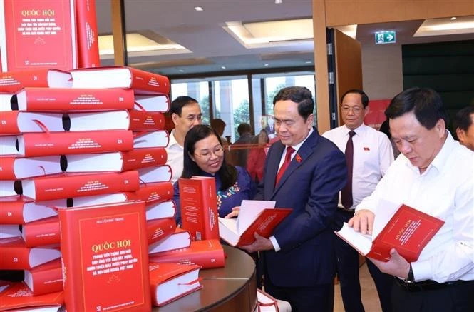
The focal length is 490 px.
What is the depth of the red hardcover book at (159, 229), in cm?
142.6
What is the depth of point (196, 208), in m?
1.69
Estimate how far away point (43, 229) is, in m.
1.15
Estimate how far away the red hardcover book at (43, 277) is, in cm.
113.7
